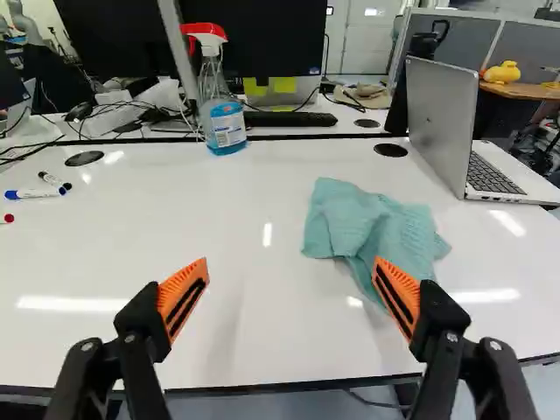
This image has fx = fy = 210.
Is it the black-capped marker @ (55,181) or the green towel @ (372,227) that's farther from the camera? The black-capped marker.
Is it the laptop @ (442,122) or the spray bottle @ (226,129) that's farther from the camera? The spray bottle.
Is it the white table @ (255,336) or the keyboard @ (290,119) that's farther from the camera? The keyboard.
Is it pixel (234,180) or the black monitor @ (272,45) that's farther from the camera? The black monitor @ (272,45).
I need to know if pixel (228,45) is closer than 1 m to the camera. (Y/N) Y.
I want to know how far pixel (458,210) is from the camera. 0.376 m.
